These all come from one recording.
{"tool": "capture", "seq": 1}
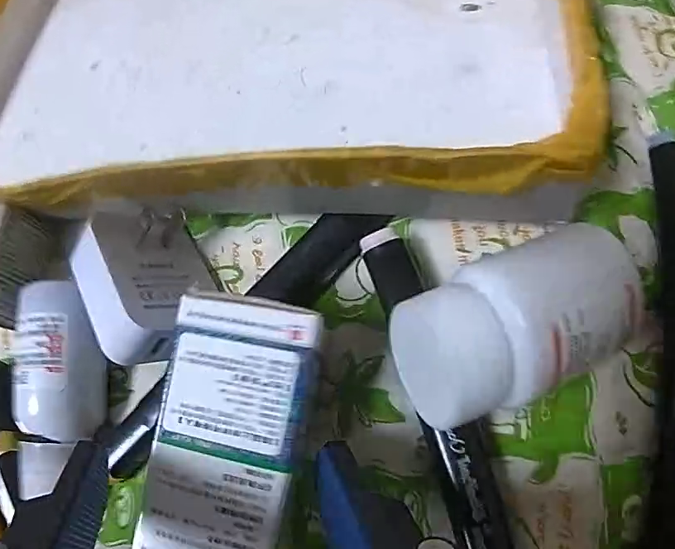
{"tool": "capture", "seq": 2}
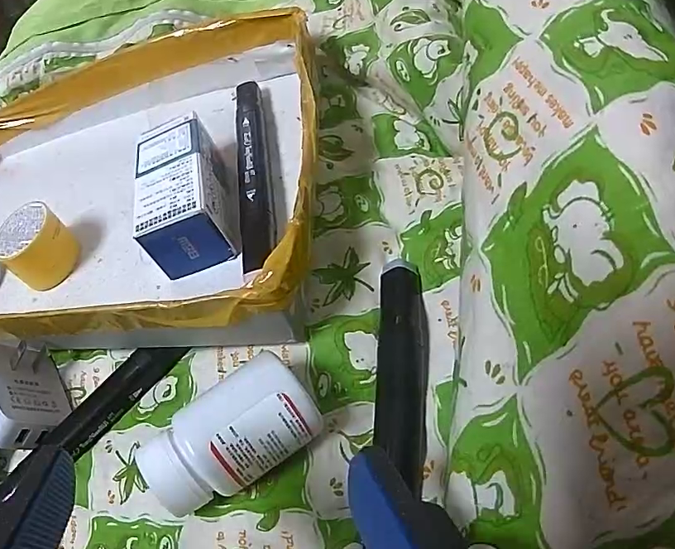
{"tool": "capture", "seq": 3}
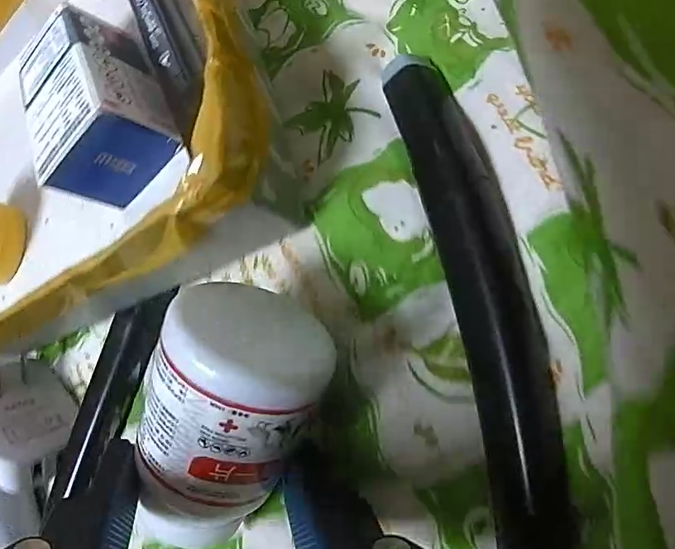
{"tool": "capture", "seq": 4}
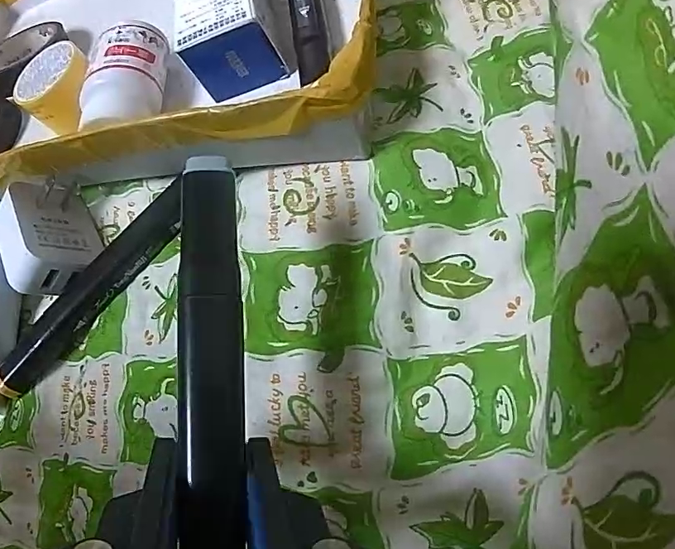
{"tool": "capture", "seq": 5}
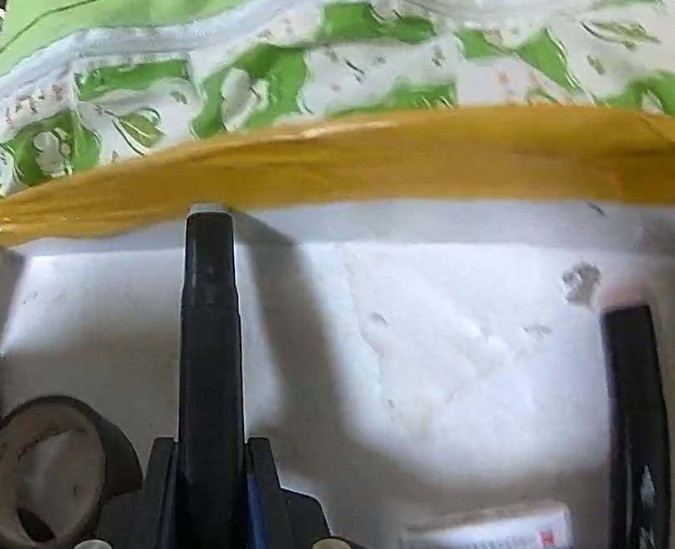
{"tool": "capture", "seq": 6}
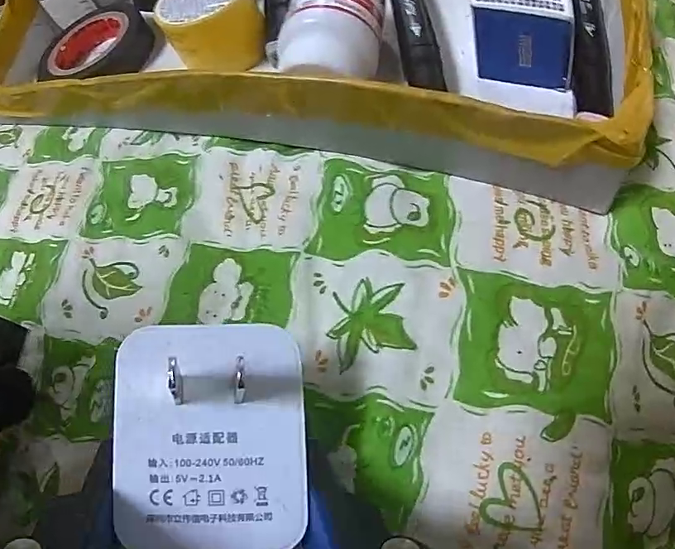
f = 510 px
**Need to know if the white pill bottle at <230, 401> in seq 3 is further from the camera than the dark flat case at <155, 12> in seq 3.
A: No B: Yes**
A

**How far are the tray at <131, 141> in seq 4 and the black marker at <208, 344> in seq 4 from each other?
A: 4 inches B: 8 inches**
A

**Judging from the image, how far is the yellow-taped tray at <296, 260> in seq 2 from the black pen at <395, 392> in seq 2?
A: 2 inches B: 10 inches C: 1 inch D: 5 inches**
A

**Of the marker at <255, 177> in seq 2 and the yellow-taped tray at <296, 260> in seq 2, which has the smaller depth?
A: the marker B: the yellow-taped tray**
B

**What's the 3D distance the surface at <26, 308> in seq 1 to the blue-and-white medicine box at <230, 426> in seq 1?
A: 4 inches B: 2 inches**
A

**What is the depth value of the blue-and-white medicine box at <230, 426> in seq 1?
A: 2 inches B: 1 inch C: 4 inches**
C

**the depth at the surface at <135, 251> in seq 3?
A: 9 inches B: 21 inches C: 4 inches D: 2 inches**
C

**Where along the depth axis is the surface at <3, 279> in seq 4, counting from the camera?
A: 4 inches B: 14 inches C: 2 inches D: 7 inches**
D

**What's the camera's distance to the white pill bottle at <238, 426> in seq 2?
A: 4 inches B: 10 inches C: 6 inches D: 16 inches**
C

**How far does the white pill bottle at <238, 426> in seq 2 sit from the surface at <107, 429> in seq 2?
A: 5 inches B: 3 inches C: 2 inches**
B

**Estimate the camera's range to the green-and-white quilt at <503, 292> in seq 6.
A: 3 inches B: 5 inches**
B

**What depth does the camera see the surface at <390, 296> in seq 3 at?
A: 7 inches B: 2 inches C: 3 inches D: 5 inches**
D

